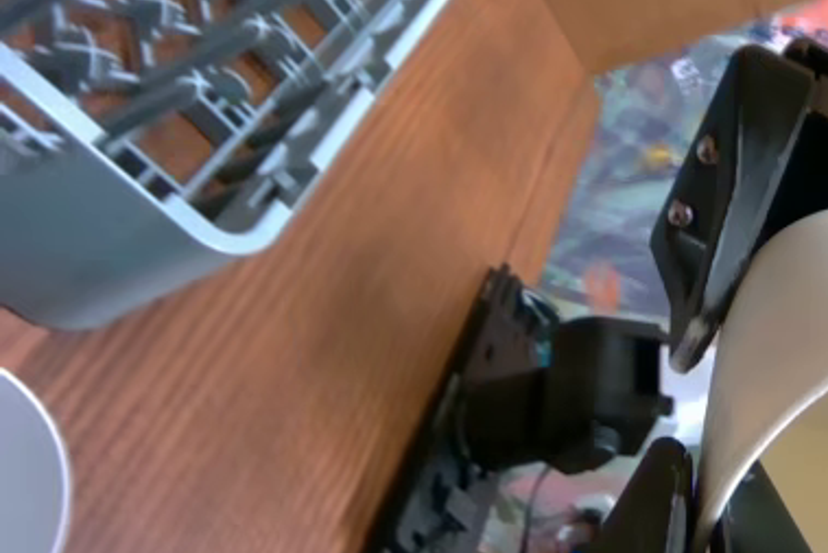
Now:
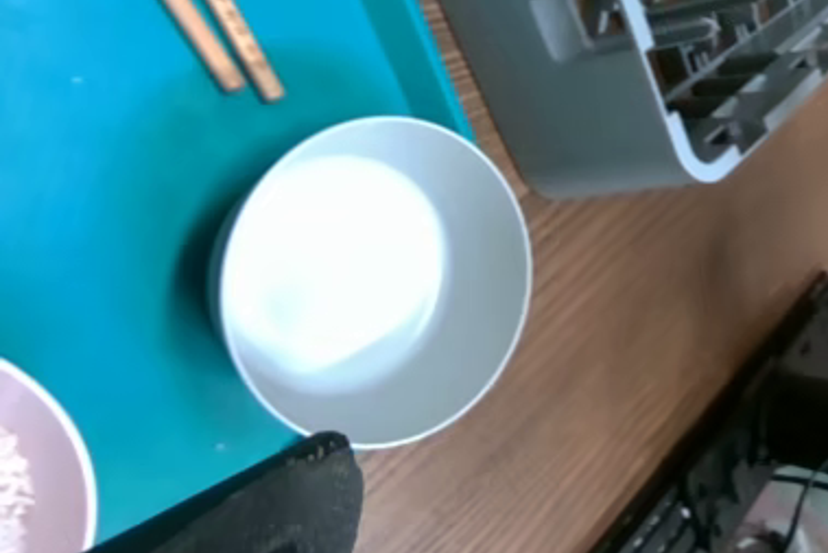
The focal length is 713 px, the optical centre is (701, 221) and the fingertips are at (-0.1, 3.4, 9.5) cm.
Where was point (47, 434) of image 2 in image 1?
out of view
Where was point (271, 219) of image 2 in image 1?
out of view
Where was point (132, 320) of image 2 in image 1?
out of view
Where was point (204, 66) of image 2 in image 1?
out of view
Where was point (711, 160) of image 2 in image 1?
[248, 228]
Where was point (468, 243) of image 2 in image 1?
out of view
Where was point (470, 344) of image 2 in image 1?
out of view
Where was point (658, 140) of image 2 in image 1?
[169, 230]
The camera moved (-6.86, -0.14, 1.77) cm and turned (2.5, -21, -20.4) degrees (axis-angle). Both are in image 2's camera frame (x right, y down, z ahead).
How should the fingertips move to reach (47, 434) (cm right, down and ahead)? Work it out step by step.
Same point in image 1: out of view, so can't triangulate
Depth ~ 18.7 cm
Right of the camera ~ -17.4 cm
Down from the camera ~ 5.7 cm
From the fingertips = (right, down, depth) - fingertips = (-17.4, 5.7, 18.7) - (-0.1, 3.4, 9.5) = (-17.3, 2.3, 9.2) cm
Would the fingertips close on that exact spot? no
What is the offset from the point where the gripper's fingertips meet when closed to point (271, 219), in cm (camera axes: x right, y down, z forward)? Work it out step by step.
Same point in image 1: out of view, so can't triangulate
Depth ~ 26.2 cm
Right of the camera = (x - centre x) * depth / focal length = (271 - 701) * 26.2 / 713 = -15.8 cm
Down from the camera = (y - centre y) * depth / focal length = (219 - 221) * 26.2 / 713 = -0.1 cm
From the fingertips = (right, down, depth) - fingertips = (-15.8, -0.1, 26.2) - (-0.1, 3.4, 9.5) = (-15.7, -3.5, 16.7) cm
Would the fingertips close on that exact spot? no
